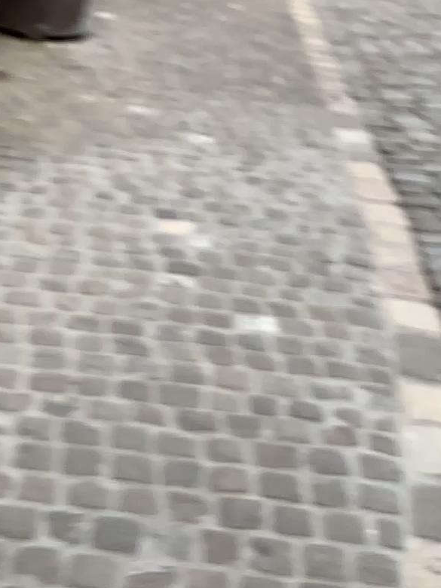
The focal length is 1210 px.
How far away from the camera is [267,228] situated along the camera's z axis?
3.95 m

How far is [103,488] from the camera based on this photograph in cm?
252

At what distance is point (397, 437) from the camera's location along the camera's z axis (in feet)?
9.39

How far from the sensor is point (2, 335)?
3034 millimetres

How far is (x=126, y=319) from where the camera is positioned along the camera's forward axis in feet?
10.6

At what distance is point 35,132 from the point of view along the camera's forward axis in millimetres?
4564

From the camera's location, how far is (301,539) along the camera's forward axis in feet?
8.10

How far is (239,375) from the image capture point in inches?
119
